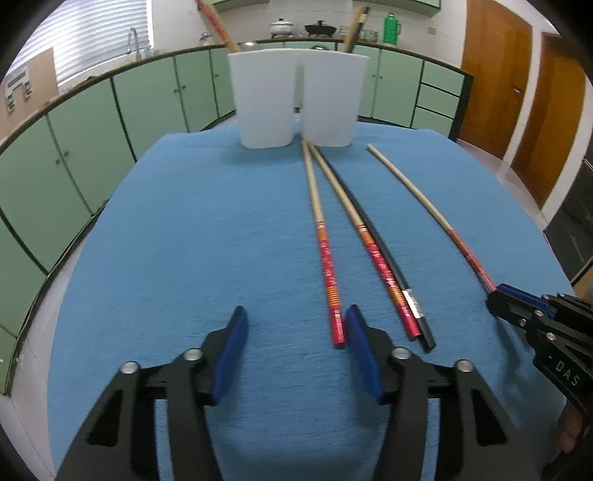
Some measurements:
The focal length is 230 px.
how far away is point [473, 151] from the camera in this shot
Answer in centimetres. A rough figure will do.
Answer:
I'd say 167 centimetres.
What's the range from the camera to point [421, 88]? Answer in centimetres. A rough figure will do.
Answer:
I'd estimate 132 centimetres.
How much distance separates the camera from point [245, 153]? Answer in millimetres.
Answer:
Point [245, 153] sits about 246 millimetres away.
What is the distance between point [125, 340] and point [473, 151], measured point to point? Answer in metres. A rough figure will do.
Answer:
It comes to 2.74 metres.
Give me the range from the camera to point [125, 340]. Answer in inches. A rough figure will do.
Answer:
Somewhere near 4 inches.
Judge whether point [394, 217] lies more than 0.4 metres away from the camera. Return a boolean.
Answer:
false
